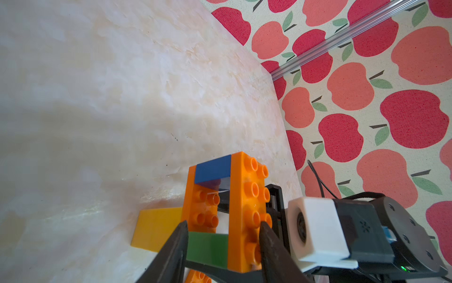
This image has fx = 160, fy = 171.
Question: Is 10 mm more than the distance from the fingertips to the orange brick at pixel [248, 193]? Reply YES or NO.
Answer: NO

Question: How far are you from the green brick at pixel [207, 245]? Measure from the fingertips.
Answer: 12 mm in a straight line.

